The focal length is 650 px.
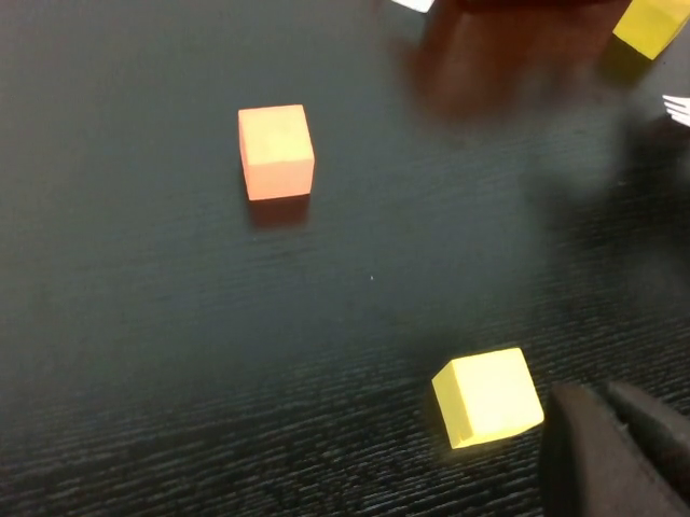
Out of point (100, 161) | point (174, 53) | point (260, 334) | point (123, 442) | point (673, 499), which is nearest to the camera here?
point (673, 499)

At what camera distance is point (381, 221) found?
1.262 feet

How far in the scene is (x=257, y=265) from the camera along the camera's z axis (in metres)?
0.362

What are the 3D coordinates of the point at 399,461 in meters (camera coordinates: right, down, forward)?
(0.029, 0.095, 0.322)

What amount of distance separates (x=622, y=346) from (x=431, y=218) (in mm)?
128

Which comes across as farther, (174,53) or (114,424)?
(174,53)

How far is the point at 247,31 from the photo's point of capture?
0.442 m

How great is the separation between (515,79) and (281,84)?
161mm

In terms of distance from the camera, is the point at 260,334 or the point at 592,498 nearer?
the point at 592,498

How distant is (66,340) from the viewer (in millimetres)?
331

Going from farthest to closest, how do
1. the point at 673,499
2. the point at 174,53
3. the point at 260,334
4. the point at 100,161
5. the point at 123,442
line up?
the point at 174,53
the point at 100,161
the point at 260,334
the point at 123,442
the point at 673,499

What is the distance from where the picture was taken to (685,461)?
8.6 cm

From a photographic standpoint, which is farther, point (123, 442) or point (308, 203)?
point (308, 203)

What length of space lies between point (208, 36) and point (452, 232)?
0.210 meters

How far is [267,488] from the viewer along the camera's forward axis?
309 millimetres

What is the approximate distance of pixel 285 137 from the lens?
359 mm

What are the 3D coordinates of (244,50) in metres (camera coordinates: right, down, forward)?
(-0.064, -0.145, 0.434)

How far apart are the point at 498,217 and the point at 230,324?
17.4cm

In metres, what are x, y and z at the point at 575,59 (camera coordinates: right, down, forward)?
(0.166, -0.148, 0.465)

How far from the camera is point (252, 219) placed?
0.376 meters

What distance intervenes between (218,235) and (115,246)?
5.5 cm

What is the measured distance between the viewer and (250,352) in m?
0.339

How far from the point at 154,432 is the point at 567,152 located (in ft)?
0.996
